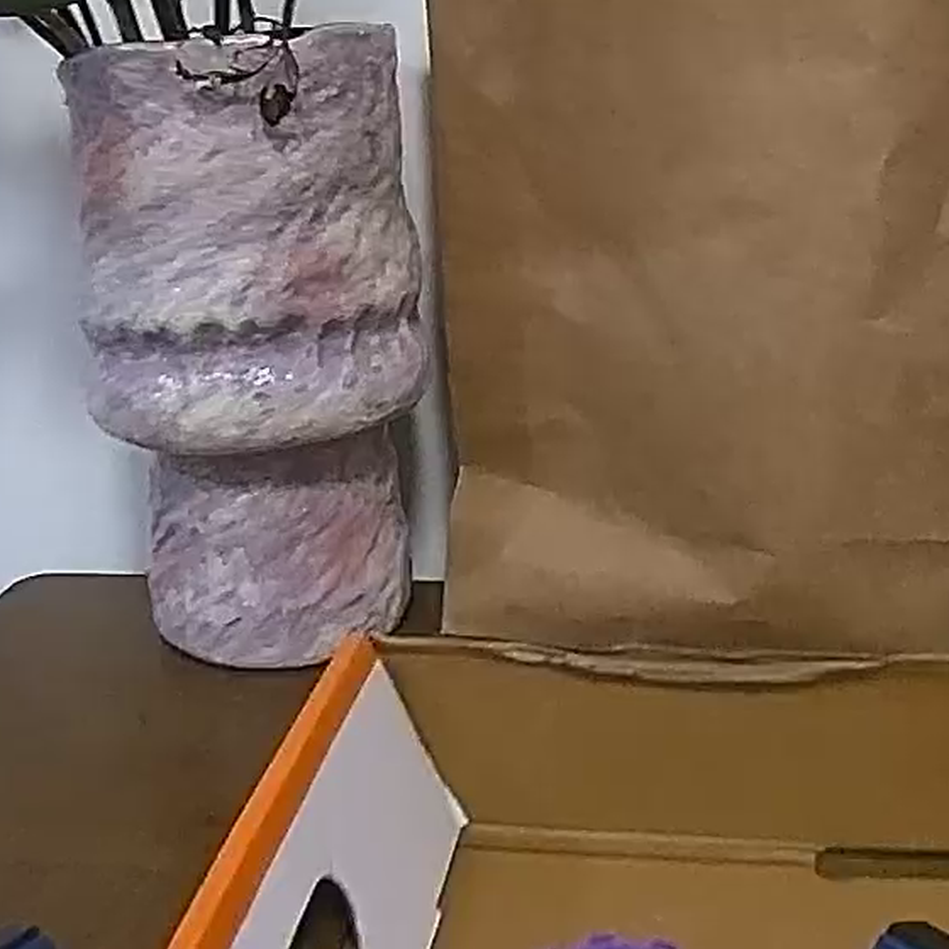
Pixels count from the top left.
Please state how far the mottled vase near (251, 321) has to travel left/right, up/down and forward/back, in directions relative to the camera, to get to the brown paper bag near (704, 175). I need it in inches.
right: 6.3, up: 2.4, forward: 0.6
which direction does the mottled vase need to be dragged to reach the cardboard box near (495, 804), right or left?
right
The mottled vase remains still. In the picture, must the cardboard box near (495, 804) travel down or up to get to it?
up
Is the width of the mottled vase too great for fingers that open to 4 inches?
Yes.
